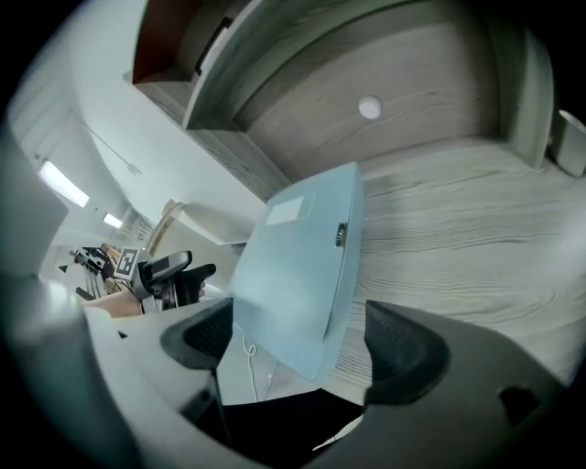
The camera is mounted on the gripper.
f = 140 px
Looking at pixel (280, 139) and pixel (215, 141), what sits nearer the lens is pixel (215, 141).
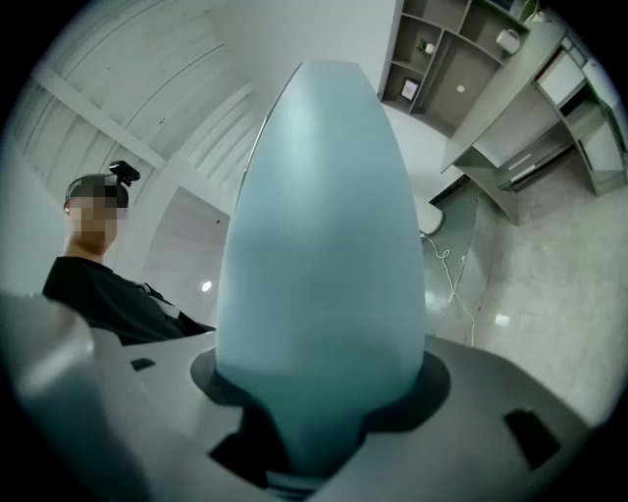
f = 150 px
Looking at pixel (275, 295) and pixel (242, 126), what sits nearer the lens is pixel (275, 295).
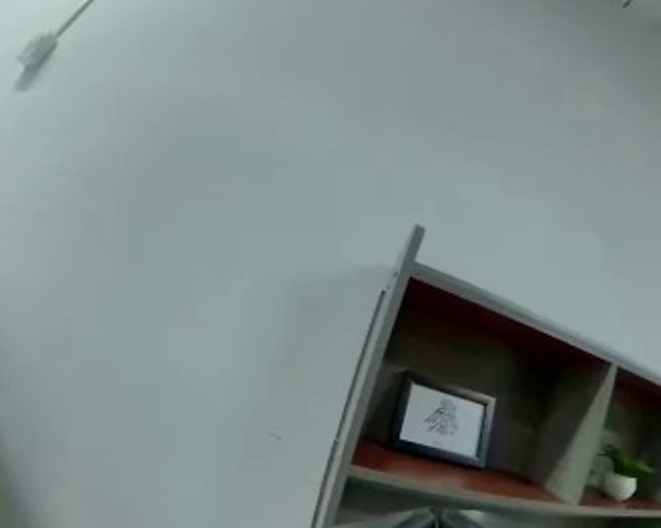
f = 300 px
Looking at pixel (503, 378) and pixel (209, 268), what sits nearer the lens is pixel (503, 378).
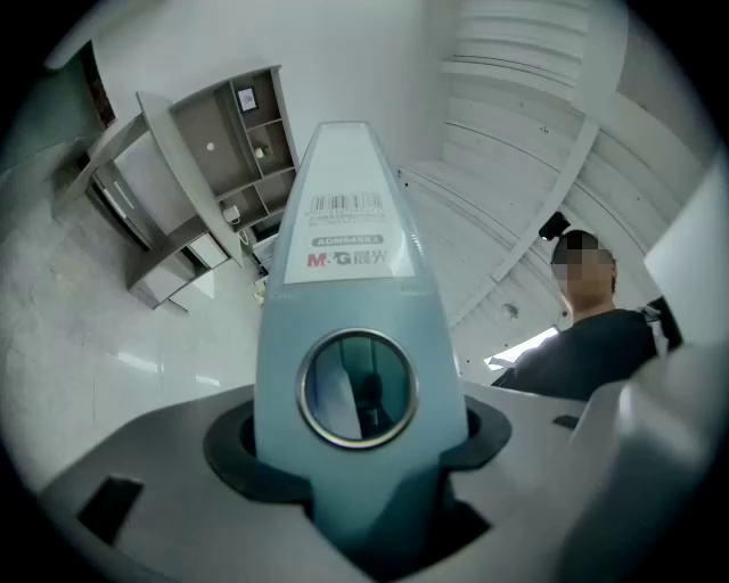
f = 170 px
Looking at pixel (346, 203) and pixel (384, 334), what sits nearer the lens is pixel (384, 334).
